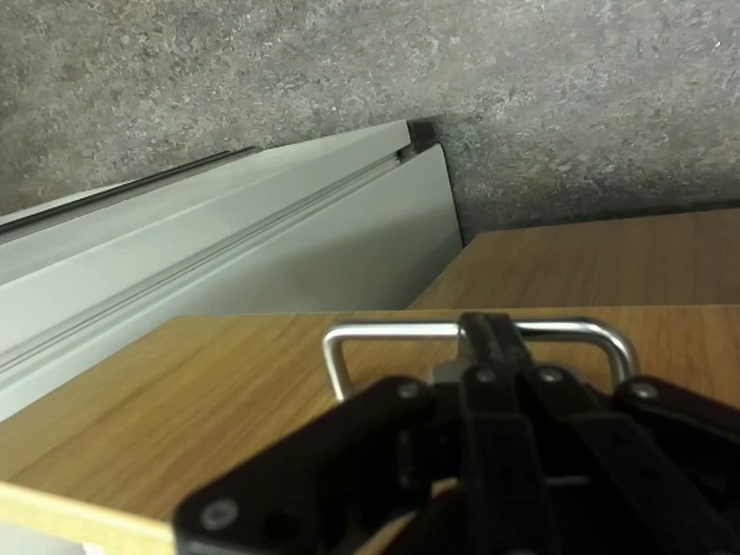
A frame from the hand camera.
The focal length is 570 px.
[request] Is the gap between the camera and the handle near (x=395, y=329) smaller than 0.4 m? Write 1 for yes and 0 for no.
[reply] 1
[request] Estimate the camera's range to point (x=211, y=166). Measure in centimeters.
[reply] 87.4 cm.
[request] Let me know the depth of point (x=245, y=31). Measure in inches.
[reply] 42.2 in.
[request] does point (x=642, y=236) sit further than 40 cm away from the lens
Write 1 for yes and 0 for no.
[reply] 1
